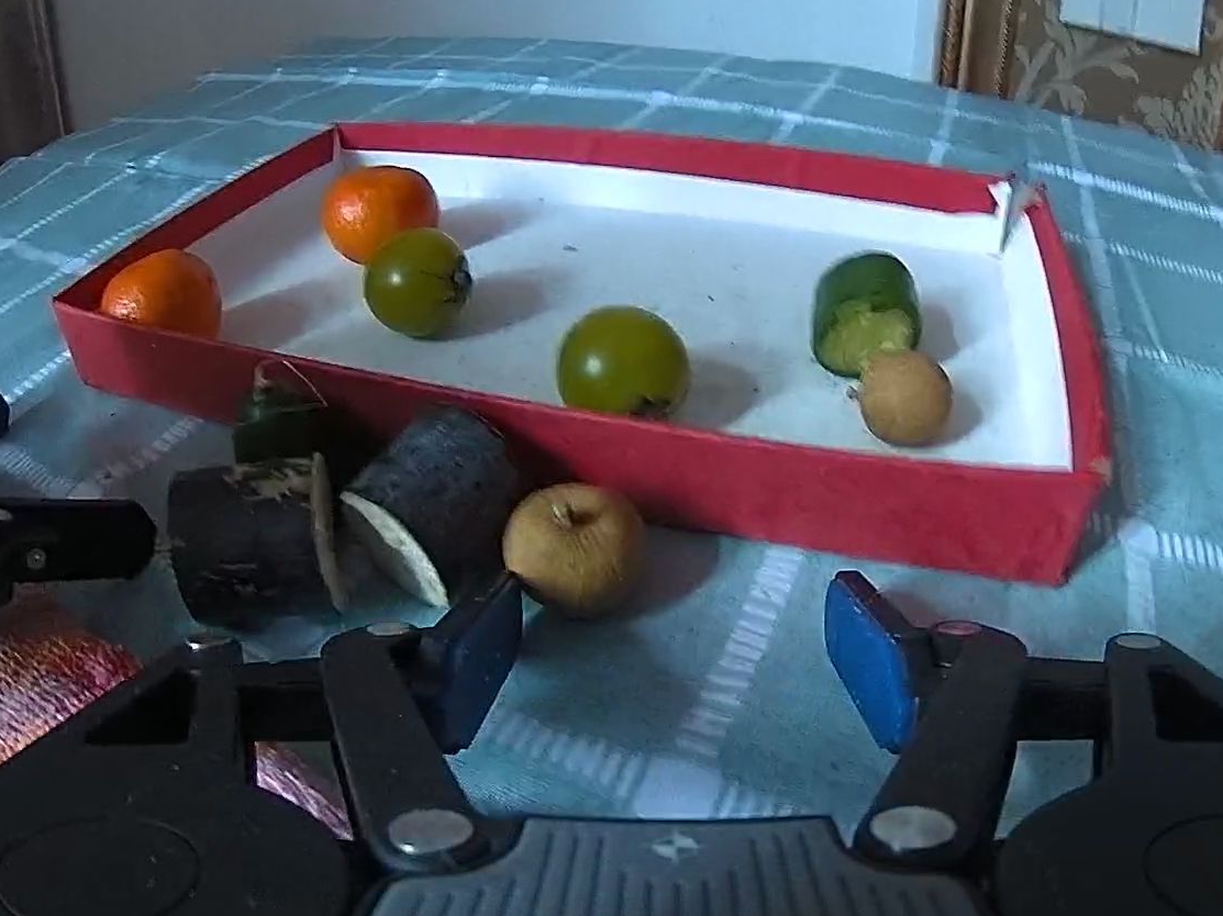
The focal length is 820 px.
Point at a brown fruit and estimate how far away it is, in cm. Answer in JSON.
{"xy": [574, 548], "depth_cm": 15.9}
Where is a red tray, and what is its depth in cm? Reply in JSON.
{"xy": [791, 480], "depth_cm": 17.2}
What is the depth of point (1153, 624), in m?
0.166
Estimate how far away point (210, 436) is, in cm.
21.7
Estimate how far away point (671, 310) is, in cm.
27.8
